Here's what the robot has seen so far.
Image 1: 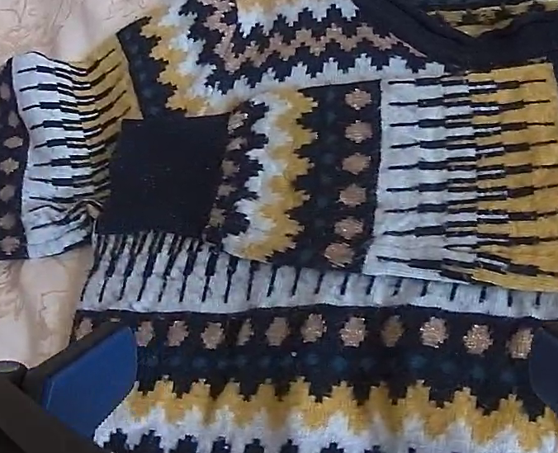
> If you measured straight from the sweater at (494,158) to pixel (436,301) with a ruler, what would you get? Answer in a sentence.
I get 7.1 centimeters.
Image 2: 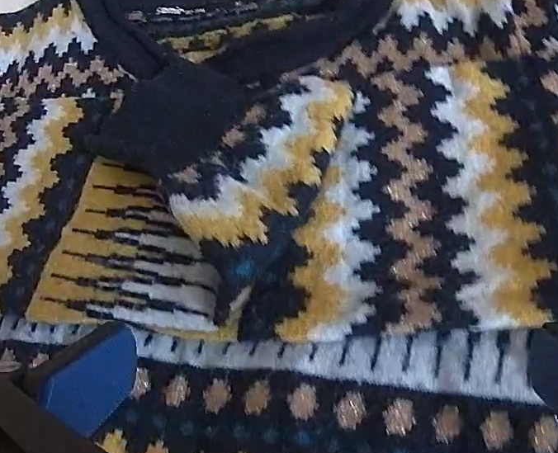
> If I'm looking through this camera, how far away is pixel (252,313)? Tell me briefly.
Around 22.6 centimeters.
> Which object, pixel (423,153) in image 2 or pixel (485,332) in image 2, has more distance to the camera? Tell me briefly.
Pixel (423,153) in image 2.
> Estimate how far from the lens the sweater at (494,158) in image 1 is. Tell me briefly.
About 25.8 centimeters.
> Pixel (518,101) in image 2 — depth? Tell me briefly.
Around 24.1 centimeters.
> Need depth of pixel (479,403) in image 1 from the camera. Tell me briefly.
Depth: 21.0 centimeters.
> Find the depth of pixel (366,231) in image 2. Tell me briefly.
Somewhere near 23.5 centimeters.
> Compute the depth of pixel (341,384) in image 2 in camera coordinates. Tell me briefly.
Around 20.9 centimeters.
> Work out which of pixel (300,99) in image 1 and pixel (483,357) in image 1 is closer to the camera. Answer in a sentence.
It's pixel (483,357) in image 1.
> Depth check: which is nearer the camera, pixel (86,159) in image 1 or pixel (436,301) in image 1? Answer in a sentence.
It's pixel (436,301) in image 1.
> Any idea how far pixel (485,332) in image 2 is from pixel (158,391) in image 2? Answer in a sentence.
I get 12.2 centimeters.
